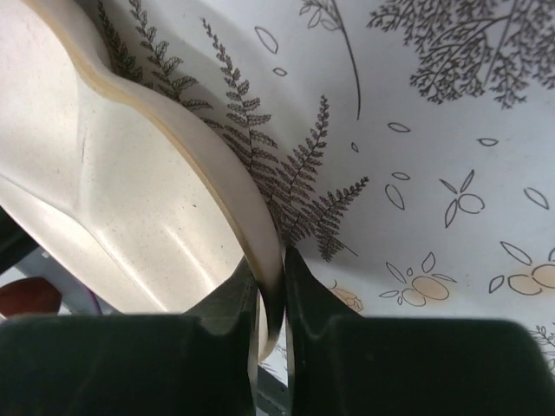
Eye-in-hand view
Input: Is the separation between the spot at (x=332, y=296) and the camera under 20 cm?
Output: yep
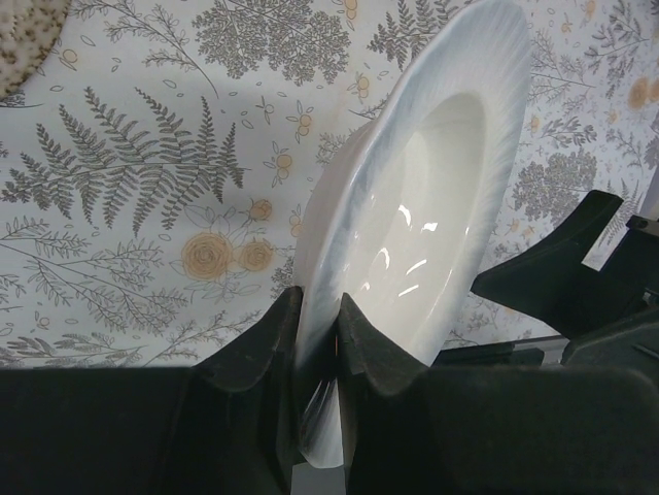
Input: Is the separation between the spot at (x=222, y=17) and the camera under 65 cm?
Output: yep
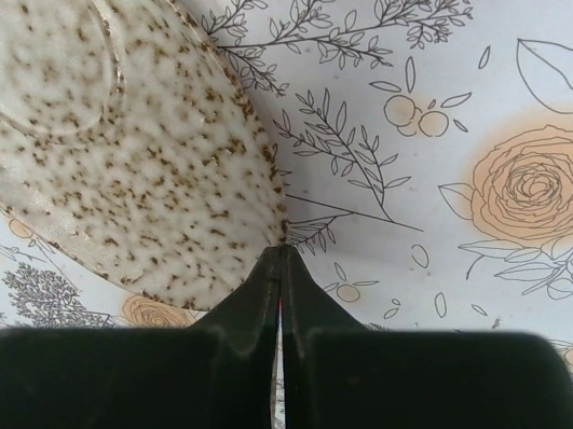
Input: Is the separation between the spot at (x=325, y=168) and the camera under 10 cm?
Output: nope
